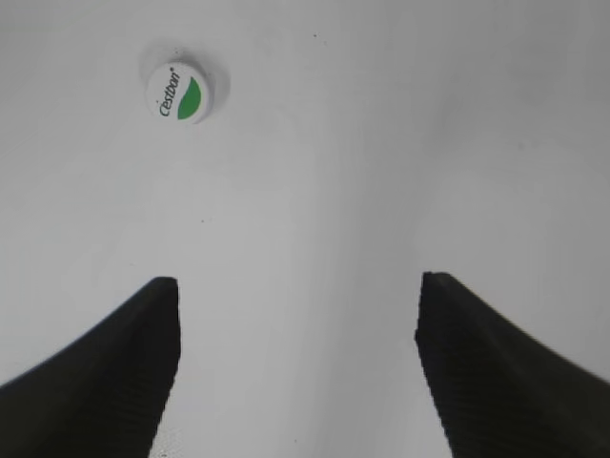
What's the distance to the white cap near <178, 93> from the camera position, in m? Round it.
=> ~0.22m
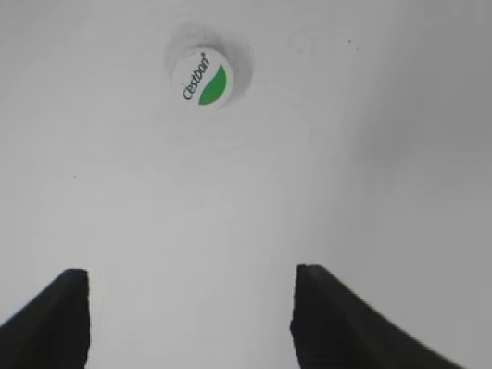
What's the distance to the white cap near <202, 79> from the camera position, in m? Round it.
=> ~0.22m
